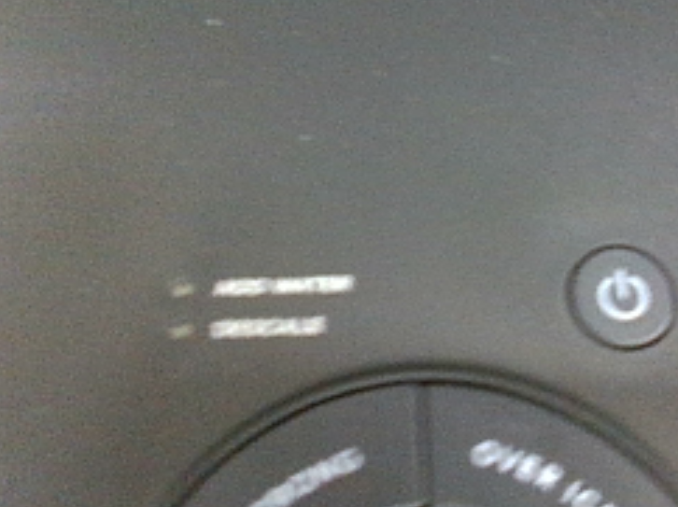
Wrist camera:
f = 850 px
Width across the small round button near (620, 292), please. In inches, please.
about 0.5 inches
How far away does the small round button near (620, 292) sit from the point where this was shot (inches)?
about 3.9 inches
